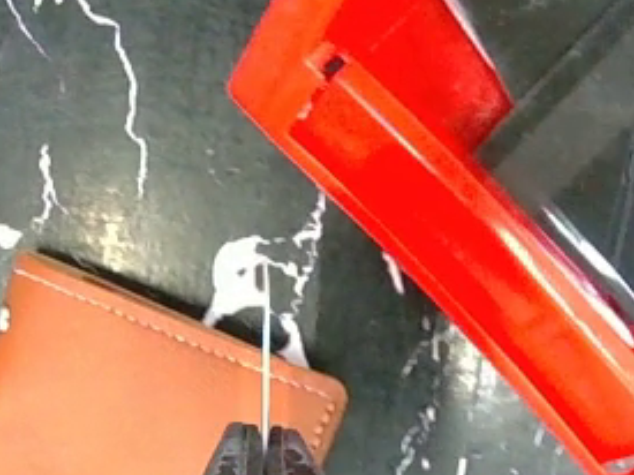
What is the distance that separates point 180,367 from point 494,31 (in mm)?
96

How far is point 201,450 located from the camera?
199 mm

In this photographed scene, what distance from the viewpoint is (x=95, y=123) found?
20.9cm

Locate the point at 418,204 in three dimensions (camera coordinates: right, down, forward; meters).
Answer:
(0.018, -0.006, 0.164)

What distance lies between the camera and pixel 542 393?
0.558 feet

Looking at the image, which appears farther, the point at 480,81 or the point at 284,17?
the point at 480,81

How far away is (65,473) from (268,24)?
0.367 feet

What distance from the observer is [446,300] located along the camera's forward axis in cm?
17.2

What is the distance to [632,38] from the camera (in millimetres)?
180

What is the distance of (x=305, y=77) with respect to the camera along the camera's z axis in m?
0.159

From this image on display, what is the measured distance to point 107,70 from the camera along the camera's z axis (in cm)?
20.8

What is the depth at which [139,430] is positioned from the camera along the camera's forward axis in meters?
0.200

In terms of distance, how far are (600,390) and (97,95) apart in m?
0.126

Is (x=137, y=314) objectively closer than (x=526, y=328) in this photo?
No

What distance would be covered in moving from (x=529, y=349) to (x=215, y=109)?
8.8 centimetres

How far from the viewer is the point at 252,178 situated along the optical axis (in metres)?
0.207

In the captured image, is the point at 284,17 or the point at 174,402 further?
the point at 174,402

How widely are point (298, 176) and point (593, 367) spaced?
0.258 ft

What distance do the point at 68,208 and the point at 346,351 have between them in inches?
2.87

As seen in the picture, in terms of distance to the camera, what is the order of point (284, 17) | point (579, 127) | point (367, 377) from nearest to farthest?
point (284, 17), point (579, 127), point (367, 377)

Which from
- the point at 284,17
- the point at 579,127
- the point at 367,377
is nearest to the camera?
the point at 284,17

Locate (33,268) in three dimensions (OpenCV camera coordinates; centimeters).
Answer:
(-6.3, 0.7, 19.9)

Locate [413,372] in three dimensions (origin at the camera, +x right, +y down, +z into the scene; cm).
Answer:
(2.2, 3.1, 20.6)
